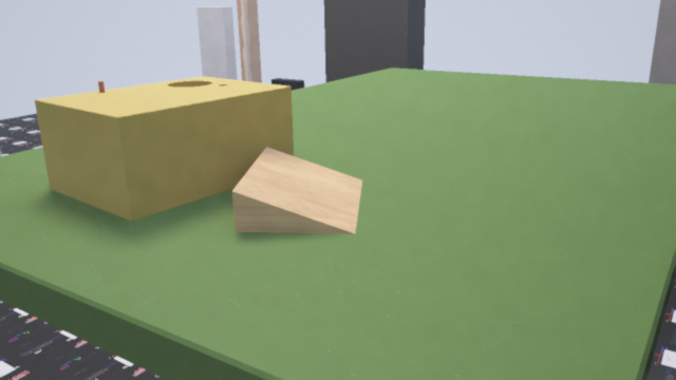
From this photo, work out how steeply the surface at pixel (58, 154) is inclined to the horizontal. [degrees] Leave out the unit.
90
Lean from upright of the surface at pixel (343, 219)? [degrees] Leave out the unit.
70
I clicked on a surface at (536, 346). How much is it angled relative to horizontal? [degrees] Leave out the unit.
0
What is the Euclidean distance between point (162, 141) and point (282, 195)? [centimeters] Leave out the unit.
10.3
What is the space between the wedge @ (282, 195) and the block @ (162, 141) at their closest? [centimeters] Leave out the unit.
0.6
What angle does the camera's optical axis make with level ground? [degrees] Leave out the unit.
18
